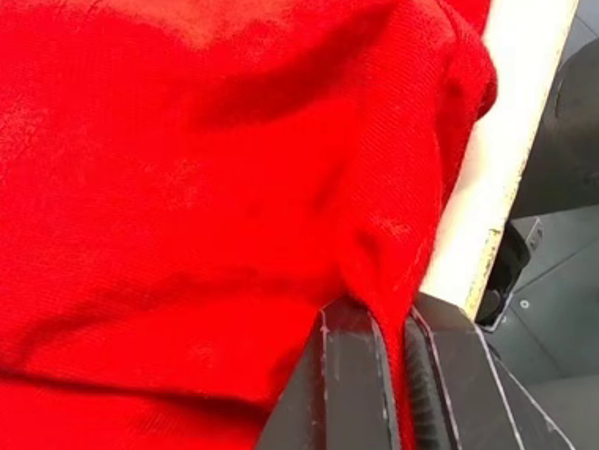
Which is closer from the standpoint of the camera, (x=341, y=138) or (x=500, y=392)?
(x=500, y=392)

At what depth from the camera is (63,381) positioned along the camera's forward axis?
0.095 metres

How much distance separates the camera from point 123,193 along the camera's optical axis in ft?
0.346

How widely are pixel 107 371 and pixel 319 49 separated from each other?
0.206ft

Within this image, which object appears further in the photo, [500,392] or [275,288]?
[275,288]

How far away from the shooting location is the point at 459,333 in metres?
0.074

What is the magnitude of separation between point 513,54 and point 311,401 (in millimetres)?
104

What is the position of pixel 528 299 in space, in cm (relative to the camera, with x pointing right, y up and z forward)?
(34.2, -11.0, 92.1)

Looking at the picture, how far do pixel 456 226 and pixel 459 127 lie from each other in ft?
0.076

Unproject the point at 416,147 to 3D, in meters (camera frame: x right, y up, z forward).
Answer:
(0.018, 0.012, 0.094)

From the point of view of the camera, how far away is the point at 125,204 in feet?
0.344

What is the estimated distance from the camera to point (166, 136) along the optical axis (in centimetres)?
11.0

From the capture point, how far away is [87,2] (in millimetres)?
115

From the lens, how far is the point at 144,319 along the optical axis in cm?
9.8

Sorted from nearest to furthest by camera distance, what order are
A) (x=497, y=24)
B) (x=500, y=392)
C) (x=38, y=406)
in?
(x=500, y=392)
(x=38, y=406)
(x=497, y=24)

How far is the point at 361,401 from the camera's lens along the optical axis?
0.065 m

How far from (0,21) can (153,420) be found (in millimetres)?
75

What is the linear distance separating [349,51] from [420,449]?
68 mm

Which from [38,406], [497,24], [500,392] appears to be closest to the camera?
[500,392]

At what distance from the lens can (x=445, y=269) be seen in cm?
11.6

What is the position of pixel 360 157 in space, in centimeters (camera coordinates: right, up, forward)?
(0.9, 1.0, 9.6)
